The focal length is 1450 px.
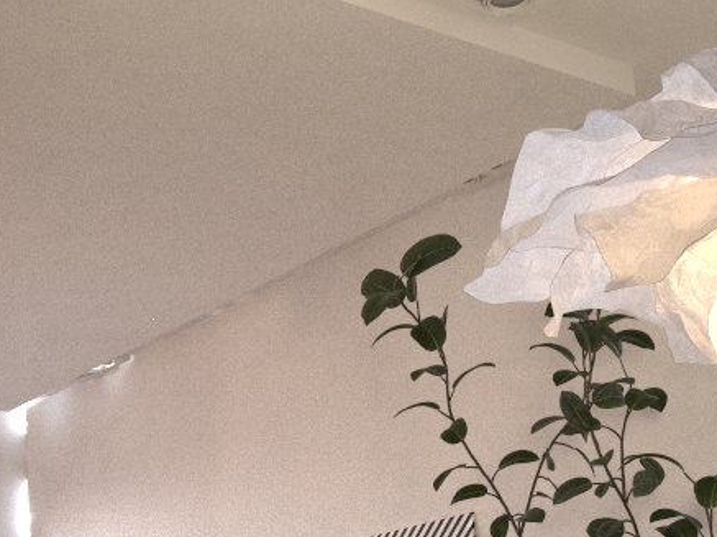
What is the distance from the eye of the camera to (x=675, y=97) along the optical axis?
2187 mm

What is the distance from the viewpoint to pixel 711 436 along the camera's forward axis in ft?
18.5

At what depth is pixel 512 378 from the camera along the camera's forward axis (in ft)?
21.5

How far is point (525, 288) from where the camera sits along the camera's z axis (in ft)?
7.91

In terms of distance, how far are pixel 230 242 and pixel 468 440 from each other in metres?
1.51

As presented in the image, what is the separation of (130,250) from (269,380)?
1352 millimetres

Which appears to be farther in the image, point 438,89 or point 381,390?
point 381,390

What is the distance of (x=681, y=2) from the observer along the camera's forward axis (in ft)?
17.7

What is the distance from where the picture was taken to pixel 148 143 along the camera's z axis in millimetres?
5952

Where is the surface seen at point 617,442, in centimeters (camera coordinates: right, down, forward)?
(108, 72, 600)

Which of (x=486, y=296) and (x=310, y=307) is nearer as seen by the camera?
(x=486, y=296)

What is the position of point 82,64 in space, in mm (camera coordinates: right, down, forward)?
(-971, -706, 5279)

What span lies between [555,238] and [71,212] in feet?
15.1

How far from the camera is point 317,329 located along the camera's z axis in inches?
308

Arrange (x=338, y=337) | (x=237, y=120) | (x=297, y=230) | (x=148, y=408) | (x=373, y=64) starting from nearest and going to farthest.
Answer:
(x=373, y=64) → (x=237, y=120) → (x=297, y=230) → (x=338, y=337) → (x=148, y=408)

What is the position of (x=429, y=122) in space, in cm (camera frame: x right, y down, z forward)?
(28, -57, 594)

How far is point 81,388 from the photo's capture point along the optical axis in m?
9.91

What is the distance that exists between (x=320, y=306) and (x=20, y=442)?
361 cm

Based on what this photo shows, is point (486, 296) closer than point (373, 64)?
Yes

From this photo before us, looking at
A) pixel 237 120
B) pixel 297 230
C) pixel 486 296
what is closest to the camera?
pixel 486 296

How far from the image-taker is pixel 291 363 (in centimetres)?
796

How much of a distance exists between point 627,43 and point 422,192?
1.33 m

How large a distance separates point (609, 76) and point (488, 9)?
71 centimetres
